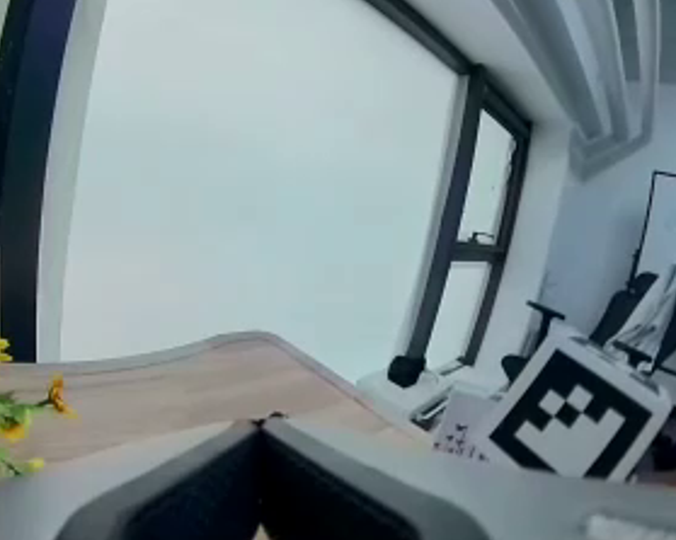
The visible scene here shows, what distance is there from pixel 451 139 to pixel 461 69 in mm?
321

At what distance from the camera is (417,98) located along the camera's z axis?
138.8 cm

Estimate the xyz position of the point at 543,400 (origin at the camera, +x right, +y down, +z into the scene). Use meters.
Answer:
(0.093, 0.058, 0.158)

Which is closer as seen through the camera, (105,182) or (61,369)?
(61,369)

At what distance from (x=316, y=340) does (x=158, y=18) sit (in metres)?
1.118

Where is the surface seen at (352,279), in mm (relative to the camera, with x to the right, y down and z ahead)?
(54, 36, 1374)

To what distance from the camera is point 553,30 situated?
1.462m

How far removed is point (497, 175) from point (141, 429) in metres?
2.226

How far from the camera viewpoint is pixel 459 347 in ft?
7.986

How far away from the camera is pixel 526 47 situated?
1.325 meters

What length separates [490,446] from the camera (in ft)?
0.535

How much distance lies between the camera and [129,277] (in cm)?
76.4

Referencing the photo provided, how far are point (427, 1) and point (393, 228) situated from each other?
0.851m

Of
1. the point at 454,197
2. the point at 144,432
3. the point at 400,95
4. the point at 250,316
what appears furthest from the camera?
the point at 454,197

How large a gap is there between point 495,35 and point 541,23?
44.7cm

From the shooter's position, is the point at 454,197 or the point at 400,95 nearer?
the point at 400,95

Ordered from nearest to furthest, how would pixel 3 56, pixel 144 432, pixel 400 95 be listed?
1. pixel 144 432
2. pixel 3 56
3. pixel 400 95

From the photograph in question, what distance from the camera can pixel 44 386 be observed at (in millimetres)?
348

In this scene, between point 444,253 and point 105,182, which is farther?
point 444,253

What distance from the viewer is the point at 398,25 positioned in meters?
1.204

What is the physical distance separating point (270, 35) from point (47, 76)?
0.602 m

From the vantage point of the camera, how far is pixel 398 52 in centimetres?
124.2

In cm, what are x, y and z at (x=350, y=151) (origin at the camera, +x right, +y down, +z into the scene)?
(4.9, -38.9, 118.0)
